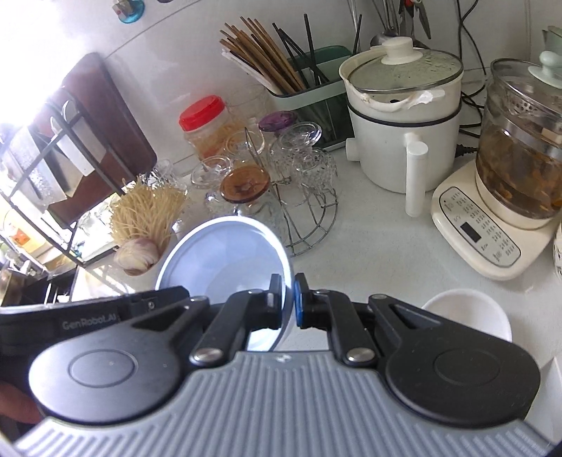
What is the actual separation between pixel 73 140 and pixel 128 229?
0.633ft

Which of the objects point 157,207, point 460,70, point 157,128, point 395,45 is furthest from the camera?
point 157,128

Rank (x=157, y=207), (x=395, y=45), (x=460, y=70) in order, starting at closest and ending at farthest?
1. (x=460, y=70)
2. (x=395, y=45)
3. (x=157, y=207)

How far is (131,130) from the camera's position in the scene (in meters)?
0.437

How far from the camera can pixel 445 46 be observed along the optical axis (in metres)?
0.429

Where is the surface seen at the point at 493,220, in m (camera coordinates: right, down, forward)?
(0.269, 0.006, 0.257)

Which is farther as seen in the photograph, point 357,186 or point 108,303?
point 357,186

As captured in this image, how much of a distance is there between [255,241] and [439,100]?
0.835 ft

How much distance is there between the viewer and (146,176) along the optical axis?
1.612 feet

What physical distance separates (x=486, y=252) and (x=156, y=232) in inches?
18.23

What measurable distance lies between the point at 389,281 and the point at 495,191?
182mm

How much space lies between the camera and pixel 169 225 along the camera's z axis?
383 millimetres

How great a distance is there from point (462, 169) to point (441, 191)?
63 millimetres

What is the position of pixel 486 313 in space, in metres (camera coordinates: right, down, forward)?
(0.213, 0.103, 0.200)

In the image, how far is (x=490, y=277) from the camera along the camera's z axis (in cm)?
22.9

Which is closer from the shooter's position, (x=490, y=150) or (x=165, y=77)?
(x=490, y=150)

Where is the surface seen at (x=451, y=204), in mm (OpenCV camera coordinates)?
(222, -16, 297)

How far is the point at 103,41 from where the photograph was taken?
330 millimetres

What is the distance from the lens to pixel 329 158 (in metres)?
0.353

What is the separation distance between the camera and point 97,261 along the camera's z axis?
1.744 ft

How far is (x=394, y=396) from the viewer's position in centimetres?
4.1

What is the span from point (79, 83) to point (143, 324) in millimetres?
540
